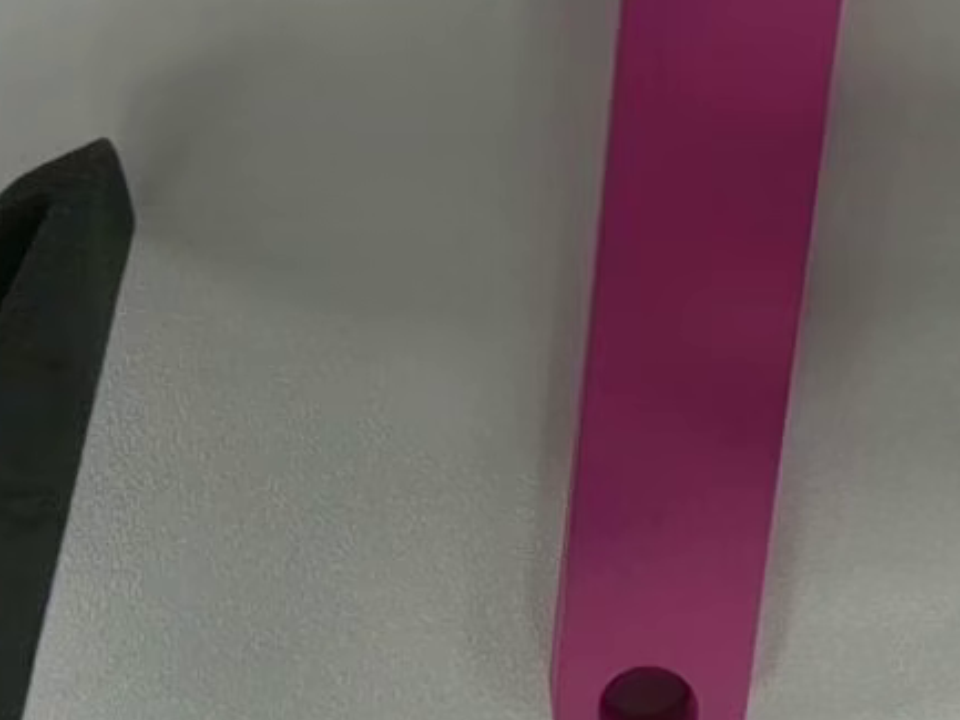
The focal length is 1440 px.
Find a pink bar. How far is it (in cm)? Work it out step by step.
Location: (672, 572)
Edges: (613, 106), (822, 132)
Apparent size = √((822 - 613)² + (132 - 106)²) = 211 px
Physical size ≈ 1.7 cm
Depth = focal length × physical size / apparent size = 1440 × 1.7 / 211 = 11.6 cm
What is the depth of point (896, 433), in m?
0.131
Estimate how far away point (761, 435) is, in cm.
12.4
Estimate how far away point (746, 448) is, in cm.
12.5
